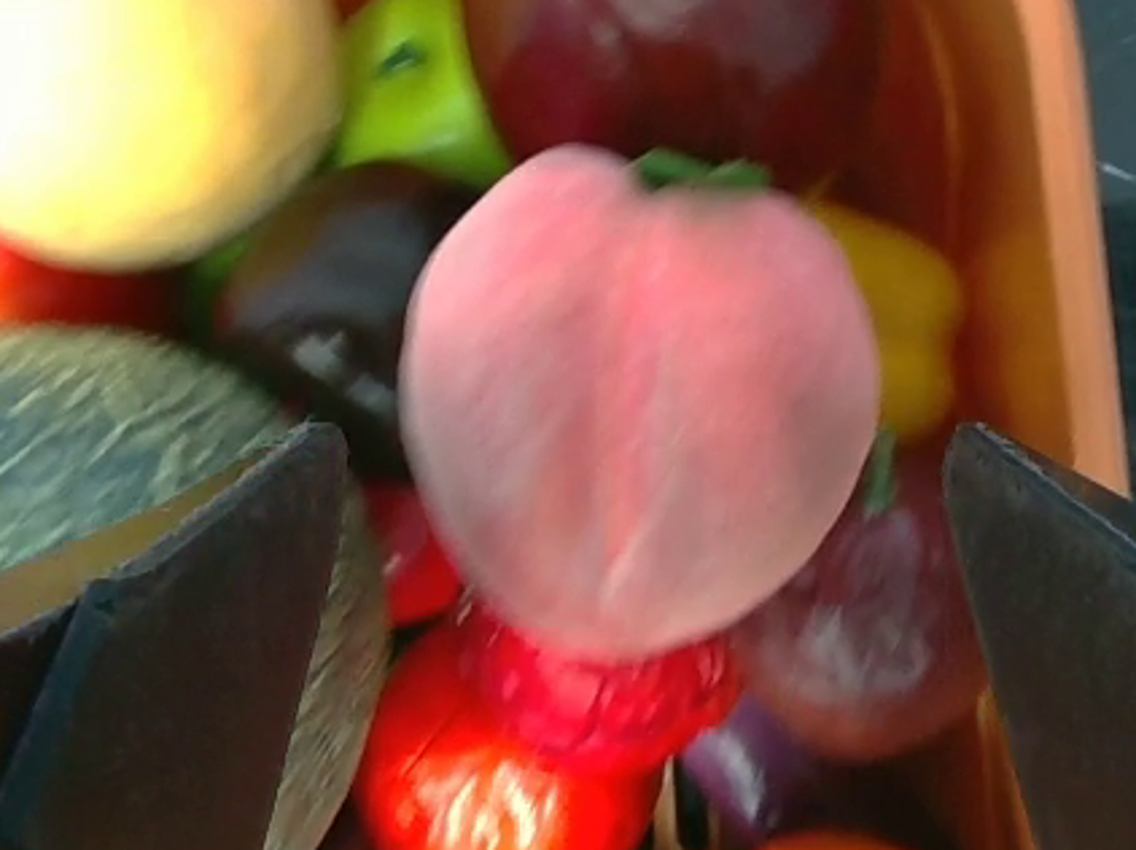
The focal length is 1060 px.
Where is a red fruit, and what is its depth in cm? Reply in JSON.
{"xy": [639, 377], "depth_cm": 13.8}
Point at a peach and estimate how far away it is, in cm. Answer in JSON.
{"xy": [100, 41], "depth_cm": 17.0}
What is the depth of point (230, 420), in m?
0.170
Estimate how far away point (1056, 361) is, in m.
0.163
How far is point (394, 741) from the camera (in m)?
0.255
